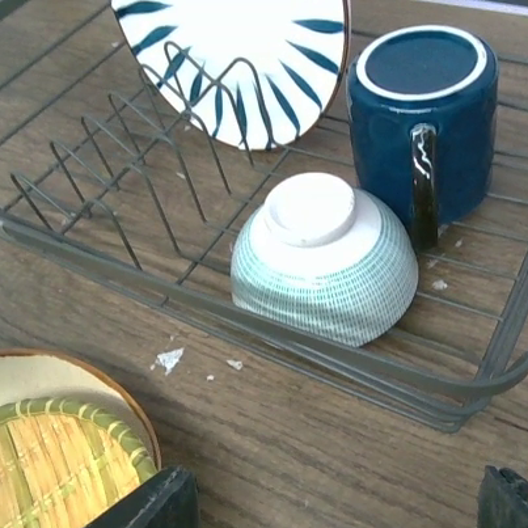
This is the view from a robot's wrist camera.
As the camera sees it, are both 'the gripper isn't left of the mug' and 'the mug isn't right of the gripper' true?
a: yes
b: no
b
Compared with panning right, does panning the camera left carry more or less chance of the mug blocking the middle of the view?
a: more
b: less
b
To find the rack at (136, 202) in a copy of this photo flipped top-to-bottom, should you look on the left or right?
a: left
b: right
a
